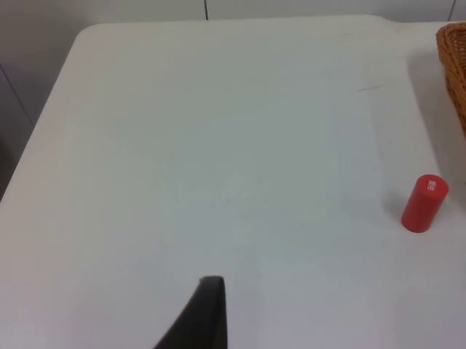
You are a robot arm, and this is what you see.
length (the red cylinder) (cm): 6
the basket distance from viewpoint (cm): 60
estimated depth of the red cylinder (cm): 42
